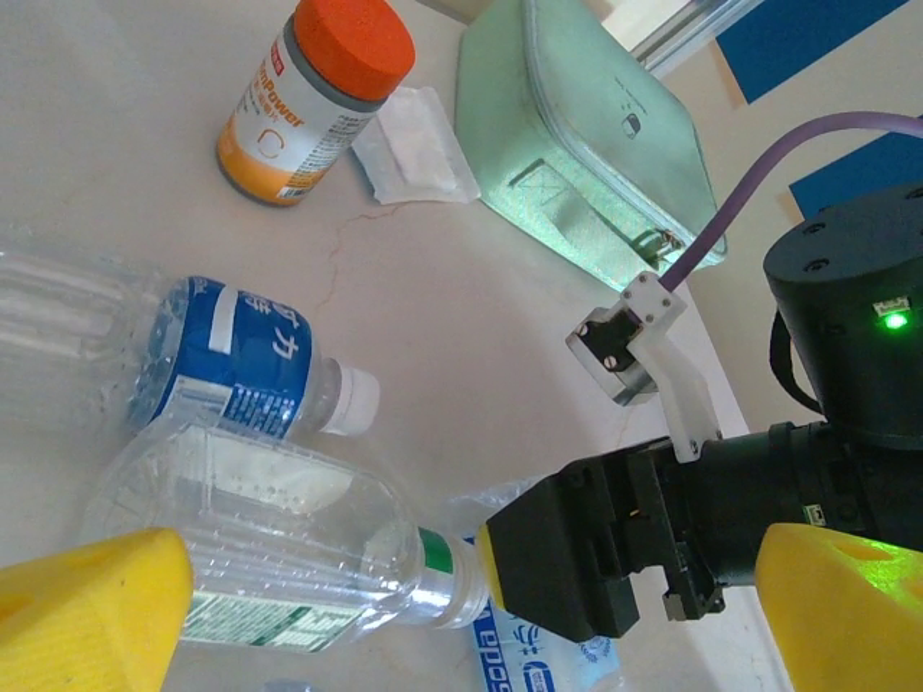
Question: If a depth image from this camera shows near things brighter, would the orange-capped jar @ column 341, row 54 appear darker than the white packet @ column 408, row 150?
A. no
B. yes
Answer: A

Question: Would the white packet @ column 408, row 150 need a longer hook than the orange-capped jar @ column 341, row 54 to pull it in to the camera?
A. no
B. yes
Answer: B

